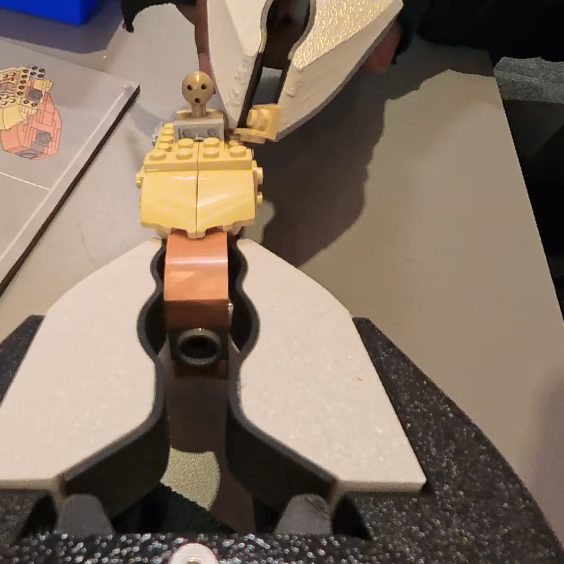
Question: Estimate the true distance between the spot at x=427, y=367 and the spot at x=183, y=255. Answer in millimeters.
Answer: 134 mm

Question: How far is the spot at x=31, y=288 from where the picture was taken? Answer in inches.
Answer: 6.5 in

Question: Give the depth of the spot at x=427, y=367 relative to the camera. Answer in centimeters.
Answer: 20.2 cm

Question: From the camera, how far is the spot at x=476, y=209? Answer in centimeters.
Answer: 26.4 cm

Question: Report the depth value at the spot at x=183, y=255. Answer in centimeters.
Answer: 10.8 cm

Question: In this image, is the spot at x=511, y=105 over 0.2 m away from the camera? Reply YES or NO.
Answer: YES

